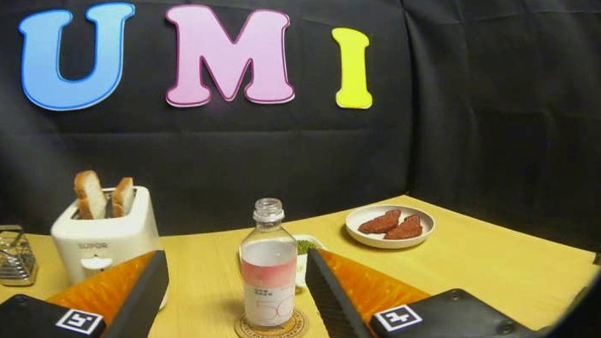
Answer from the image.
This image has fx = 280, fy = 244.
The depth of pixel (20, 186) is 388 millimetres.
In the comparison between pixel (376, 60) and the bottle @ (269, 273), the closer to the camera is the bottle @ (269, 273).
In this image, the depth of pixel (326, 94) is roughly 783 millimetres.
In the comparison between pixel (141, 282) and pixel (51, 140), the closer to the camera is pixel (141, 282).
The distance between the lens and pixel (394, 43) is 953 millimetres.
Relative to the camera, pixel (226, 56) sits at a depth of 602 millimetres.
Pixel (376, 60) lies at a distance from the bottle @ (269, 273) of about 894 millimetres.
